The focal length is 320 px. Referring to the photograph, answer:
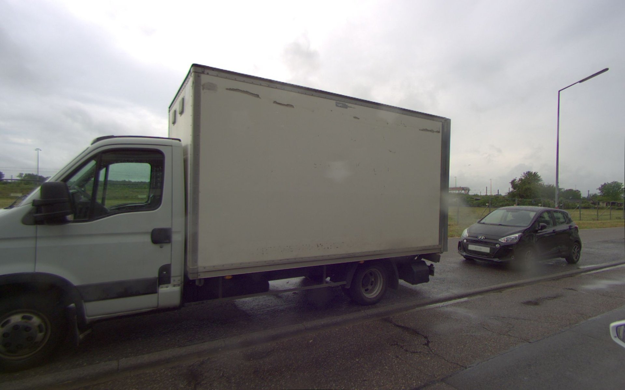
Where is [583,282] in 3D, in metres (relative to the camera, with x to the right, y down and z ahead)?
(5.59, 1.70, 6.66)

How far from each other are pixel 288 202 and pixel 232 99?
134 centimetres

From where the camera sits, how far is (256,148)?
3.79 metres

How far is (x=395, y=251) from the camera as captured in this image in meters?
5.04

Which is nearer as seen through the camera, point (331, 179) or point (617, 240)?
point (331, 179)

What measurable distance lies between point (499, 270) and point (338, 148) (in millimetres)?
5488

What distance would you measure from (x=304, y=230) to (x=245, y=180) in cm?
100

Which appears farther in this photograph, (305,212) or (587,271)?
(587,271)

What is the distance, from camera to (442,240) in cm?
549

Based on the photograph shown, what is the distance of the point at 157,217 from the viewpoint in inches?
133

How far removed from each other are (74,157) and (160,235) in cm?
106

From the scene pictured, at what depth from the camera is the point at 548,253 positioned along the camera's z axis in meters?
8.28

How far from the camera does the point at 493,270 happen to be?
7.49 meters

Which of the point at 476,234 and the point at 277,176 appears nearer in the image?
the point at 277,176

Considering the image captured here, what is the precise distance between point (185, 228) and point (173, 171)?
0.63 m

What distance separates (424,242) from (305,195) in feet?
7.94

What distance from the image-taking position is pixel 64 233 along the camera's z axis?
3.00 meters

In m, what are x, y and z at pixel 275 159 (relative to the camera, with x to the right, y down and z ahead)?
(-0.48, -0.45, 3.91)

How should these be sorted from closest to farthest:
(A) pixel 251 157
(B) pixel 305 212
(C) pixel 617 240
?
(A) pixel 251 157 → (B) pixel 305 212 → (C) pixel 617 240

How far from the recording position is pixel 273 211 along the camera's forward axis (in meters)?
3.92

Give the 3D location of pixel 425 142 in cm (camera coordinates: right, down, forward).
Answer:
(183, -87, 530)

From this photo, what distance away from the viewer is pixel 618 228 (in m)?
19.3

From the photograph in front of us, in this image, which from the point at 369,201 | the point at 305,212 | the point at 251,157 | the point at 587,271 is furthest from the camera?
the point at 587,271
